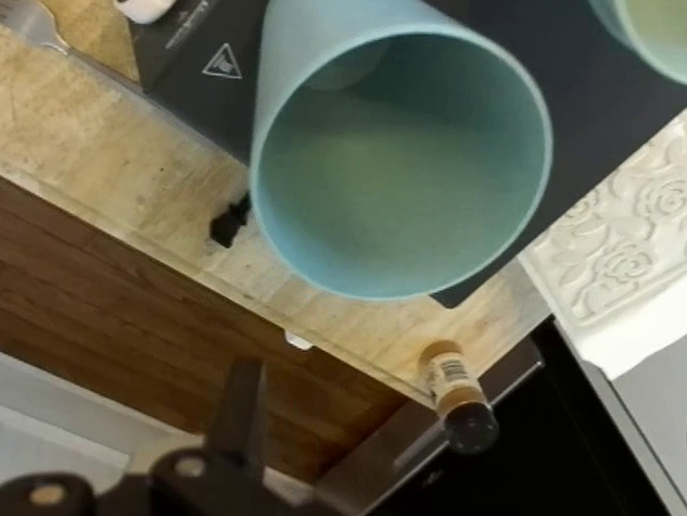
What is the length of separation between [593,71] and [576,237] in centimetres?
24.6

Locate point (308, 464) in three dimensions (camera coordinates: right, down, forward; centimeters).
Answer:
(-9.9, 58.4, 222.4)

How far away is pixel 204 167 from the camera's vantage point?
23.28 inches

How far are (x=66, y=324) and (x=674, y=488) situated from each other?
1318 millimetres

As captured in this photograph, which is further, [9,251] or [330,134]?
[9,251]

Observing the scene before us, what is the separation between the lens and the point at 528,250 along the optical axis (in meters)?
0.617

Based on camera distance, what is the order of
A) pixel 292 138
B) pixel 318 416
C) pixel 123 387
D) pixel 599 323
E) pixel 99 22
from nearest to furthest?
1. pixel 292 138
2. pixel 99 22
3. pixel 599 323
4. pixel 123 387
5. pixel 318 416

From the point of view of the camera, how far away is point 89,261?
1.696 m

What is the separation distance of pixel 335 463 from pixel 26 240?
3.497 feet

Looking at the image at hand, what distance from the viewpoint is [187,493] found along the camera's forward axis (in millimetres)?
107

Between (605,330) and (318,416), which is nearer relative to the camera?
(605,330)

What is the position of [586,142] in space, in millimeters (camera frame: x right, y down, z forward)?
(119, -56, 395)

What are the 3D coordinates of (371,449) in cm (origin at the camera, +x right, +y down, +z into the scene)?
(7.6, 52.0, 214.2)

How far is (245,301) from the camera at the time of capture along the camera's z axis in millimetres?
672

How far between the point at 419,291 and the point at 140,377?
1.763 m

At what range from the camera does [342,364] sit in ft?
6.588

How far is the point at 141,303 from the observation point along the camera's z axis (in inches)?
70.32

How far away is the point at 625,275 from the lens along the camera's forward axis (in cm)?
55.9

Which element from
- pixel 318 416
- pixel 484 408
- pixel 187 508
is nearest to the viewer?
pixel 187 508

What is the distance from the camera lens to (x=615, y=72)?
0.374 meters

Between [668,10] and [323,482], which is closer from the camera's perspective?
[668,10]

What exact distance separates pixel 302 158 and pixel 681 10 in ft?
0.433

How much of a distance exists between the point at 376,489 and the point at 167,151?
5.364 ft
